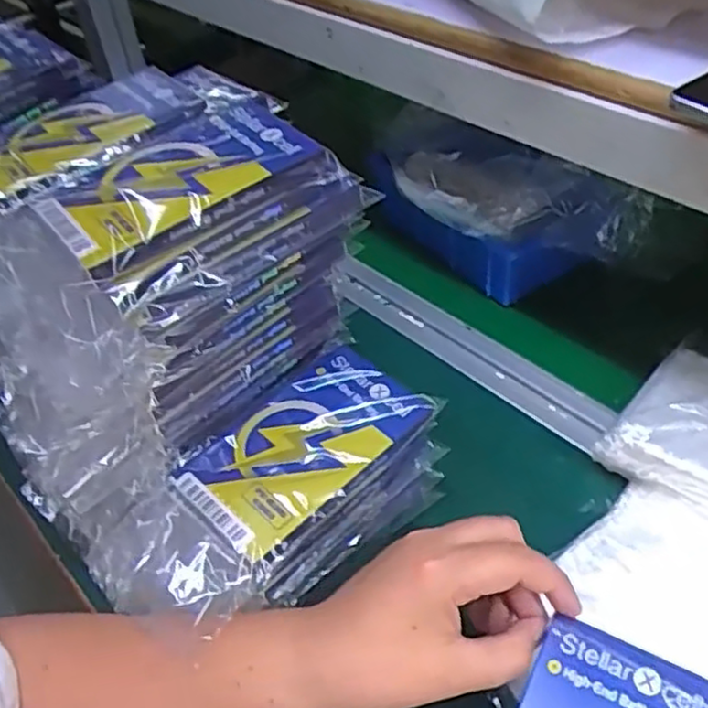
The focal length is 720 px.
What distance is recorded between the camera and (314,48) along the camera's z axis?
563 millimetres

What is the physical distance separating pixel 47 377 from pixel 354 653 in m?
0.205

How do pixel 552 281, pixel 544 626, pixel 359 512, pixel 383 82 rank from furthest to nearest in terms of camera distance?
pixel 552 281, pixel 383 82, pixel 359 512, pixel 544 626

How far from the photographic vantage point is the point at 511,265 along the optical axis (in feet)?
1.840

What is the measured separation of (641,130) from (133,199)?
0.863ft

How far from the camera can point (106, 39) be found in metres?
1.163

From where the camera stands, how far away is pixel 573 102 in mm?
396

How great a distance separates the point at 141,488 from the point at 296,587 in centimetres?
10.4

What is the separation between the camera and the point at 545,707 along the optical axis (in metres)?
0.320

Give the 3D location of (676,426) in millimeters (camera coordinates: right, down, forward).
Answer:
(200, 45, 445)

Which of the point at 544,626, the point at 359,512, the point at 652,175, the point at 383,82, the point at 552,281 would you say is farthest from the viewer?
the point at 552,281

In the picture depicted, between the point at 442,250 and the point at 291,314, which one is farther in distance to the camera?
the point at 442,250

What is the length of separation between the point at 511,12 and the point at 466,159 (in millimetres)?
180

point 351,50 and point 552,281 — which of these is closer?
point 351,50

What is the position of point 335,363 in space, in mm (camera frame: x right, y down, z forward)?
(-12, 6, 449)

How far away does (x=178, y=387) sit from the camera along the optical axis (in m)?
0.387

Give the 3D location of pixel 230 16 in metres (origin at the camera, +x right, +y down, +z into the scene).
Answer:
(-0.111, -0.304, 0.647)

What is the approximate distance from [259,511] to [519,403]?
9.38 inches

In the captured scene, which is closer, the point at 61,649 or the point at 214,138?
the point at 61,649

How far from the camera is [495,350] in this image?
0.574 m

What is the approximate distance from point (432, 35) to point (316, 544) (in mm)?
327

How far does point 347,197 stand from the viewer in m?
0.389

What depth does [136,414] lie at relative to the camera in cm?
38.4
